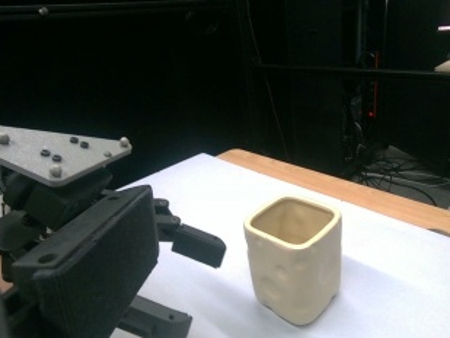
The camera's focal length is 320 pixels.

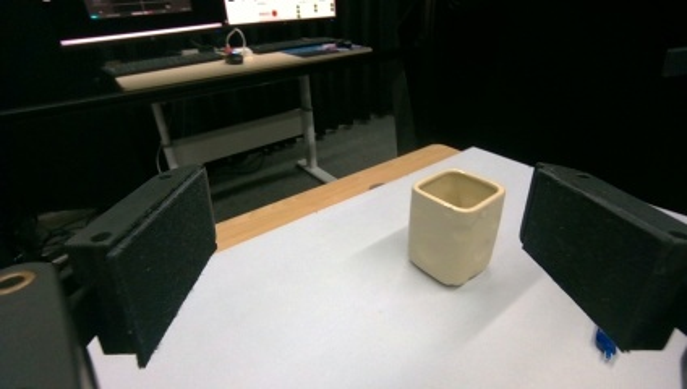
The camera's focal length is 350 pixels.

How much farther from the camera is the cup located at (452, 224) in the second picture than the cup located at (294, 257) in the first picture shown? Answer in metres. 0.080 m
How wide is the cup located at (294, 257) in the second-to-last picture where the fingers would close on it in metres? 0.095 m
